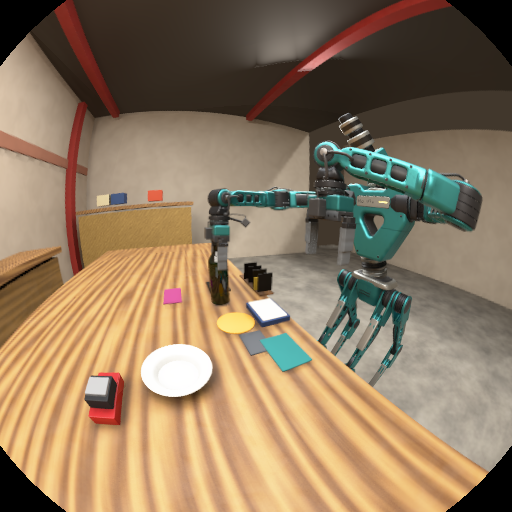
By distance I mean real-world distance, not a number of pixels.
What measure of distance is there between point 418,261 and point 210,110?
5.46 meters

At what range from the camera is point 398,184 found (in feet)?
0.83

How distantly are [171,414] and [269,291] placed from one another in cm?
56.9

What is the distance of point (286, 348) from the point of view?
42.1 centimetres

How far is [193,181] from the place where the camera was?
343.0 cm

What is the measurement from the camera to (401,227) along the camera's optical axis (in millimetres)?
519

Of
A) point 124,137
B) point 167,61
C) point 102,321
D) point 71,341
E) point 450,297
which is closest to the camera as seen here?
point 71,341

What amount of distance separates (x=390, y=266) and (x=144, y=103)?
20.235 ft

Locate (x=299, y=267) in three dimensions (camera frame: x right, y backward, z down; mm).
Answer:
(829, -3591, 219)

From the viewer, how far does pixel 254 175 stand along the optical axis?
388.8 cm

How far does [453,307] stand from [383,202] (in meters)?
2.83

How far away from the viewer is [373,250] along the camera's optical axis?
25.12 inches

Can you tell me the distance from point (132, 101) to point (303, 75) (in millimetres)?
2895

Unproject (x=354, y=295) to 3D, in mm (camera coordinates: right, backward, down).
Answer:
(465, -811, 186)

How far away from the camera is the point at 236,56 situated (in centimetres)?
149.3

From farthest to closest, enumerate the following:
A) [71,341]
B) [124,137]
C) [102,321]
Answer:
[124,137] → [102,321] → [71,341]

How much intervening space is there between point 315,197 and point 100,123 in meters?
4.53

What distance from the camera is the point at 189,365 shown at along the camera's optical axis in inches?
13.86

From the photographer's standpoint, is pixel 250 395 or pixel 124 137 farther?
pixel 124 137

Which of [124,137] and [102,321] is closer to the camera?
[102,321]

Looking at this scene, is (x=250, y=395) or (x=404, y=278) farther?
(x=404, y=278)

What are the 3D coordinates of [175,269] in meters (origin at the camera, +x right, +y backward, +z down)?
(-0.442, -0.990, 0.074)

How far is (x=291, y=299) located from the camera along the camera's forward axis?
7.547 feet
